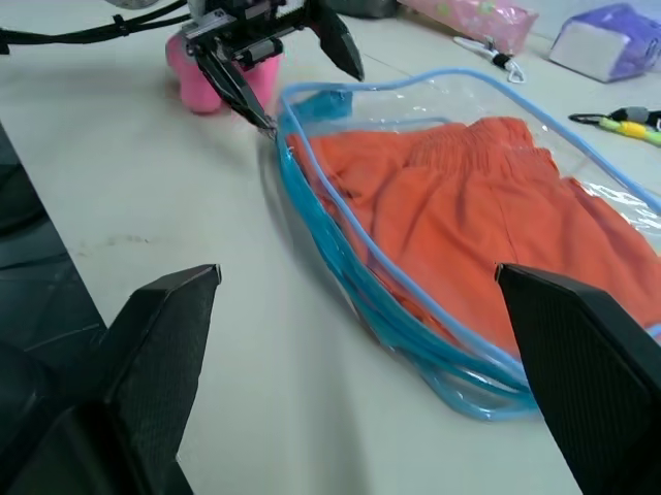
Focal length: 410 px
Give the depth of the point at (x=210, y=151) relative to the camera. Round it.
32 cm
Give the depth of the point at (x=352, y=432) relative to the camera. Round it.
17 cm
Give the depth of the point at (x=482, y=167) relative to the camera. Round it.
29 cm
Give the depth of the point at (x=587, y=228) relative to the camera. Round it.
26 cm
